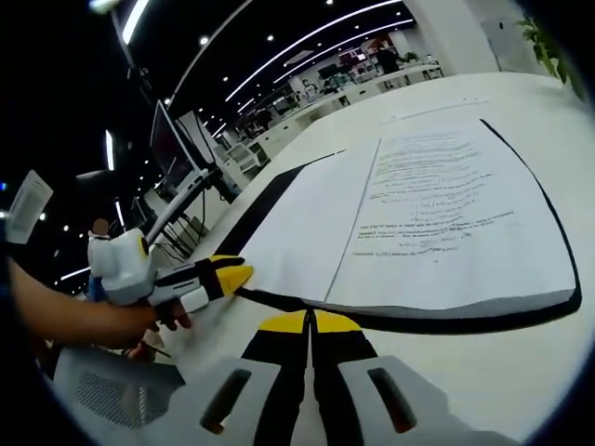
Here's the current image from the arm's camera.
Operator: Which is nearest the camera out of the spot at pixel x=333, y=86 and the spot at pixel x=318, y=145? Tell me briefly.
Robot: The spot at pixel x=318, y=145, by the look of it.
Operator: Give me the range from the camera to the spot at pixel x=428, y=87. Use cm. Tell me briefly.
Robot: Maybe 48.4 cm.
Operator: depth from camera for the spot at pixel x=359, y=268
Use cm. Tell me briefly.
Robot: 13.9 cm.
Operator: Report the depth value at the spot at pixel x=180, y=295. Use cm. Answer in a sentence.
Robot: The depth is 16.2 cm.
